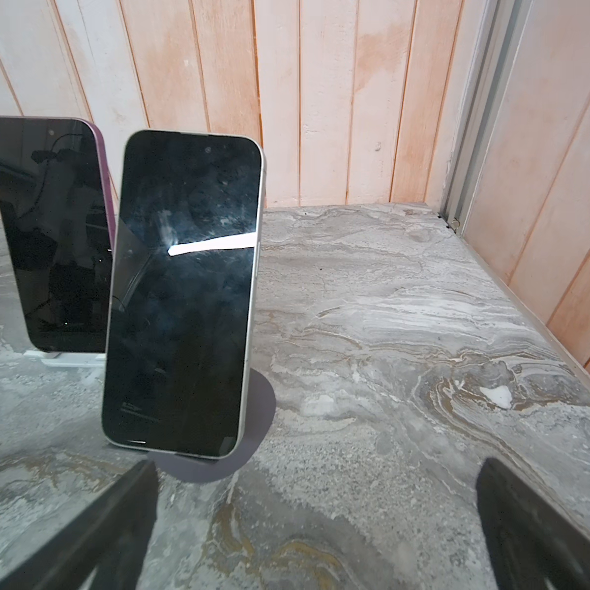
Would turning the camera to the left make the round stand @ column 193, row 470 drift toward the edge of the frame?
No.
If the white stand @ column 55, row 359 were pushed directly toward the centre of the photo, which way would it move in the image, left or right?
Right.
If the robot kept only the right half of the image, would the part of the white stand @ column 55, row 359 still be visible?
No.
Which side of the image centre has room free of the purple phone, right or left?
Right.
